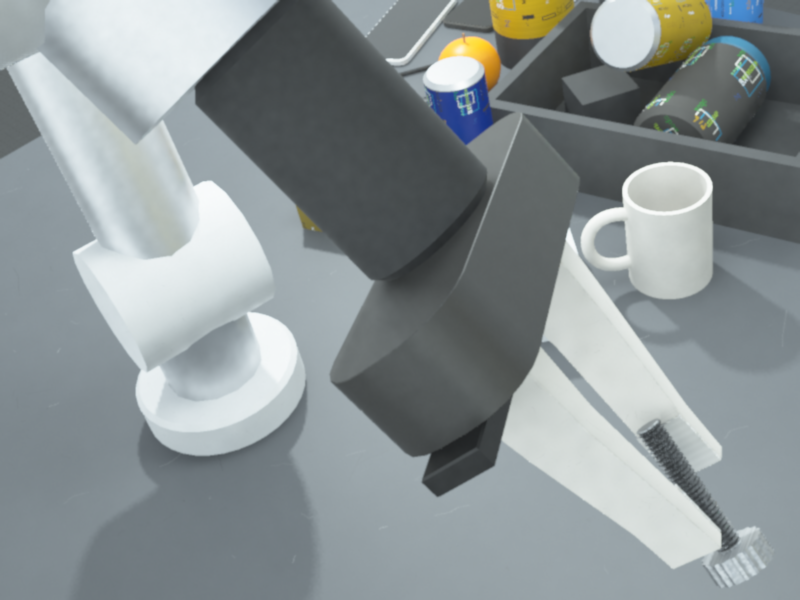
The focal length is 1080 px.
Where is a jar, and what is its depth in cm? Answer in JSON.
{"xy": [711, 92], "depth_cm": 92.2}
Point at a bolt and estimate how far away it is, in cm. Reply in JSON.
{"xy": [736, 547], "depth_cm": 30.4}
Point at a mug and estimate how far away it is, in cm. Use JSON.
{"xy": [661, 238], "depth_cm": 81.8}
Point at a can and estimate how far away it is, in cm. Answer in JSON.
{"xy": [649, 32], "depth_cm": 91.8}
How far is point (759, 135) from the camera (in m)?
0.989
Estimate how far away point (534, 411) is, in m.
0.261
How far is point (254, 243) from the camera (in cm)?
76.2
